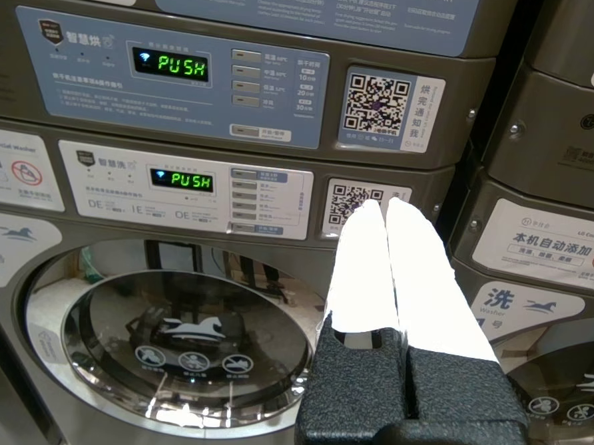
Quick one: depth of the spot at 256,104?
0.450 m

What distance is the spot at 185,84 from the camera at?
0.444 m

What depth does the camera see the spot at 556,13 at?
0.381 m

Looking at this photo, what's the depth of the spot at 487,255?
0.545 m

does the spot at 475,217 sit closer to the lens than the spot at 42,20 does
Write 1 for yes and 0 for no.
0

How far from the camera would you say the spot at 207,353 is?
0.765 m

